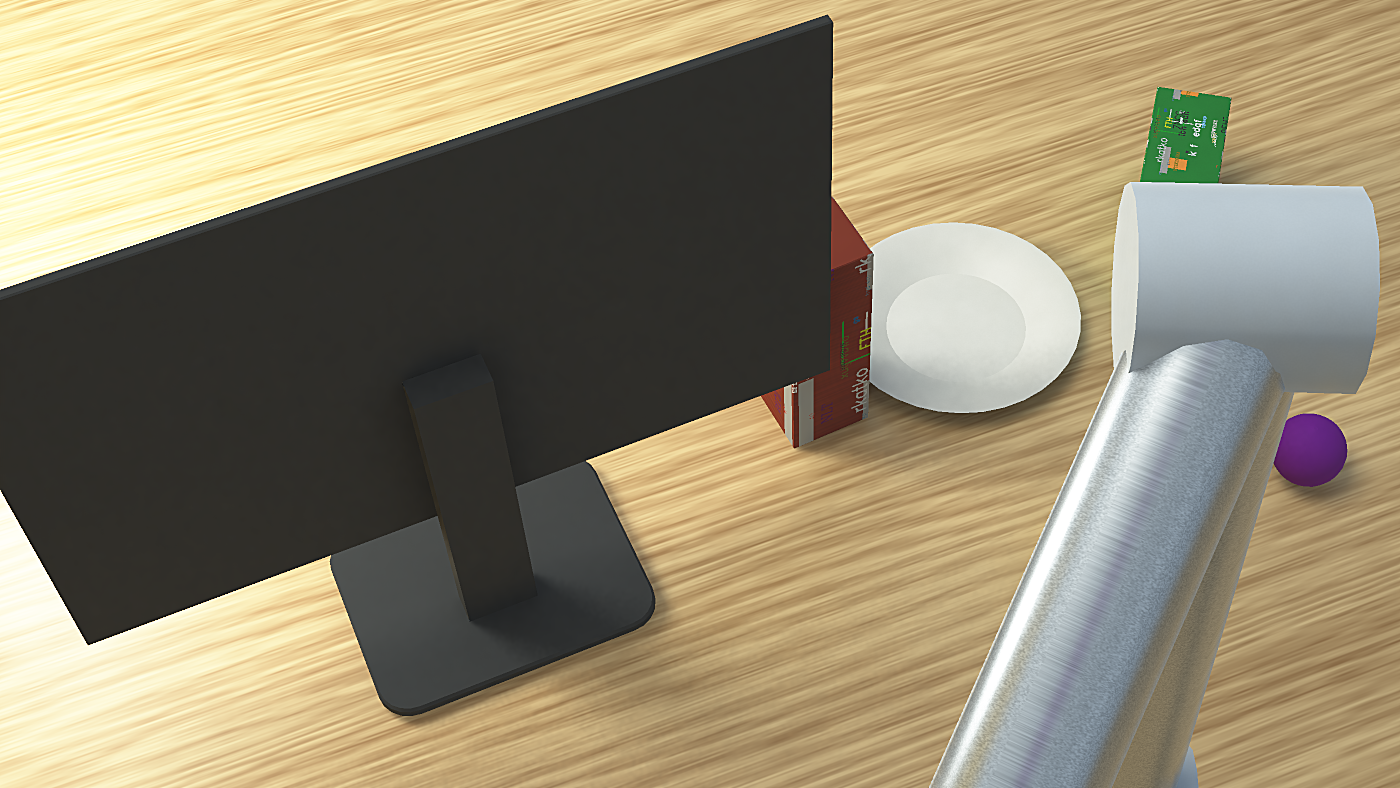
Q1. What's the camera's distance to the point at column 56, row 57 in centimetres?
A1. 195 centimeters

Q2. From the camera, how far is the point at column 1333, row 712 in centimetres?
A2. 148 centimeters

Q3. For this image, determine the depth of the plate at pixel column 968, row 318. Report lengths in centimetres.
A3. 171 centimeters

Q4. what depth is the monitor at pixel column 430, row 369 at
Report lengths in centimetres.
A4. 135 centimeters

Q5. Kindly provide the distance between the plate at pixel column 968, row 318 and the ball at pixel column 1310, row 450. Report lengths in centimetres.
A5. 30 centimeters

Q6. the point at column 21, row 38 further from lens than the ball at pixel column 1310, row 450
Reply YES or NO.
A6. YES

